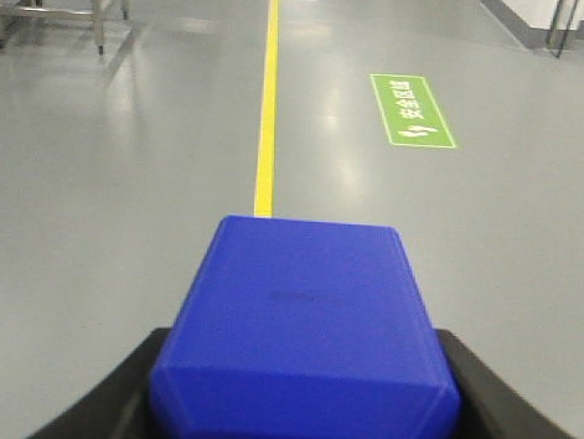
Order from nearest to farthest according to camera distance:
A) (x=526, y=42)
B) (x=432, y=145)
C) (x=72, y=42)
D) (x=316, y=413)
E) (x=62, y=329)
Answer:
(x=316, y=413) → (x=62, y=329) → (x=432, y=145) → (x=72, y=42) → (x=526, y=42)

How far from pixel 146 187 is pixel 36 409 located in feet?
2.934

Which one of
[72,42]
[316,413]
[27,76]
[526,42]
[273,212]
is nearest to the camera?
[316,413]

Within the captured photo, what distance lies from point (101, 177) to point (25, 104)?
0.679 metres

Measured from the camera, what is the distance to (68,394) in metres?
1.325

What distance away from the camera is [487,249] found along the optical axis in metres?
1.861

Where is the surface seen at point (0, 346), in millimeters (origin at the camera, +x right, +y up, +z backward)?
(-667, -292, -1435)

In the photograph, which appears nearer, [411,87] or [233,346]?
[233,346]

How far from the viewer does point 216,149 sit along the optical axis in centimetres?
228.1

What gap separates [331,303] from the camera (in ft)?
0.373

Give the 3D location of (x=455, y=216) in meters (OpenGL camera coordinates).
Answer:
(0.535, 0.010, -2.000)

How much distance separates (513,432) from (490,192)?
7.124ft

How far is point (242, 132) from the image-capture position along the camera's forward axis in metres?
2.408

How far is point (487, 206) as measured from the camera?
6.774 feet

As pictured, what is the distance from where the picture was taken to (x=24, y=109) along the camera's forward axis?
8.067ft

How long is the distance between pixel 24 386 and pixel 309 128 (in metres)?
1.492

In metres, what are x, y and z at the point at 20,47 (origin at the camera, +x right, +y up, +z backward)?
(-1.299, 0.824, -3.001)

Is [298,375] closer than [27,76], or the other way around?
[298,375]

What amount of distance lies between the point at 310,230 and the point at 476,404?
0.243 feet

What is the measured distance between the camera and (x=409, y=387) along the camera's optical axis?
0.295 ft

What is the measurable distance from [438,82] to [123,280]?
1.959 meters

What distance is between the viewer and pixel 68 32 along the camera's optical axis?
3.225m

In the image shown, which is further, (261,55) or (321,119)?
(261,55)
